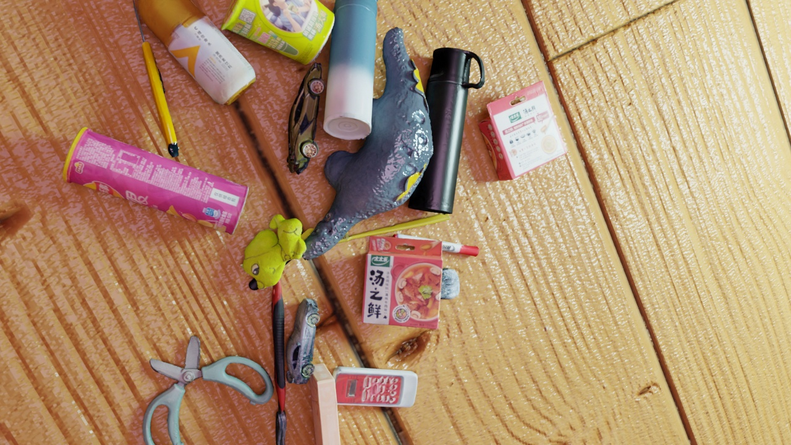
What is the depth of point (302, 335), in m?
0.79
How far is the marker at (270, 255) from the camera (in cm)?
81.0
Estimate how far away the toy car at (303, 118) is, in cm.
78.8
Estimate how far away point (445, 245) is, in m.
0.88
